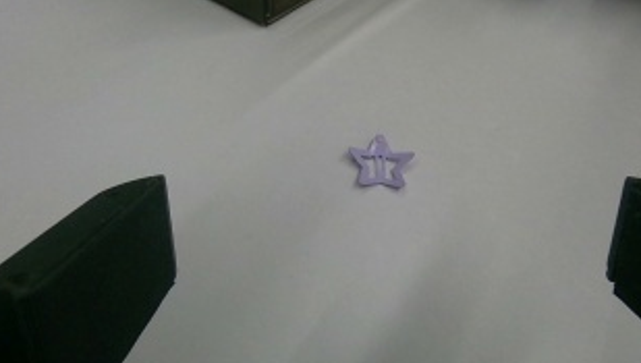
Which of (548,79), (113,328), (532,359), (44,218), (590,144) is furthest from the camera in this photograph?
(548,79)

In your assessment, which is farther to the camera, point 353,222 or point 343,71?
point 343,71

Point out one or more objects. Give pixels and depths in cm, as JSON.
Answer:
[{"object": "purple star-shaped hair clip", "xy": [380, 166], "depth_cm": 19.5}]

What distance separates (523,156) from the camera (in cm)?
20.6

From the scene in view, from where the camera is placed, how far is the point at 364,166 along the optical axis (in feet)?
0.636

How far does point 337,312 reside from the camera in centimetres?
15.5

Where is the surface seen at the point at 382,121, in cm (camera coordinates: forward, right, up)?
(21.4, 3.0, 2.9)

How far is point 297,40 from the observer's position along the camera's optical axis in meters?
0.250

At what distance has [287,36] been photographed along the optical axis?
0.822ft

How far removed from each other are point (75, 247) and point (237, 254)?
0.104 meters

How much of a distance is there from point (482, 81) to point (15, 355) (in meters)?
0.233

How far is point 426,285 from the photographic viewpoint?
0.163 m

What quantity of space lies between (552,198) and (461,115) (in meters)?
0.059

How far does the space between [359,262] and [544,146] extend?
115 mm

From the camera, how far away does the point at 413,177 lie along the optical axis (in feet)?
0.637

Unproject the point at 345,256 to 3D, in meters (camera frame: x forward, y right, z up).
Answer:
(0.169, 0.010, -0.028)

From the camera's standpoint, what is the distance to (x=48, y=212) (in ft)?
0.566

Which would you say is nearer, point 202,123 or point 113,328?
point 113,328
